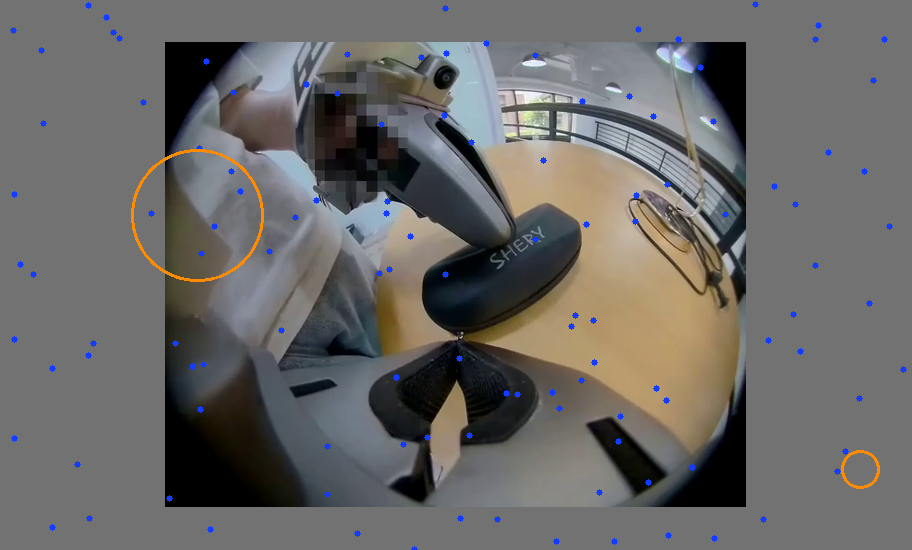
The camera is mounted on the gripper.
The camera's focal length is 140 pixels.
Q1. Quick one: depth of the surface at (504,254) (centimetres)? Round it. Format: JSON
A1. {"value_cm": 9}

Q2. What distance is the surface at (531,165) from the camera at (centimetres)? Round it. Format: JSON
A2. {"value_cm": 27}

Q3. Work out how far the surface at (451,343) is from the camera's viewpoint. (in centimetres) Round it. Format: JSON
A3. {"value_cm": 10}

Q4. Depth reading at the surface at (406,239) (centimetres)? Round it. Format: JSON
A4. {"value_cm": 23}

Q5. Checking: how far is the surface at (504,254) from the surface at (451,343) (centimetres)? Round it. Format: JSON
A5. {"value_cm": 8}

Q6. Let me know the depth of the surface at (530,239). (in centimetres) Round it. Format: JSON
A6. {"value_cm": 9}

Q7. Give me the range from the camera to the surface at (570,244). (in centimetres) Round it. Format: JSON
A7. {"value_cm": 9}

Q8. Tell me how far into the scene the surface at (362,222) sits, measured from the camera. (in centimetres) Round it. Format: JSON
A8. {"value_cm": 168}

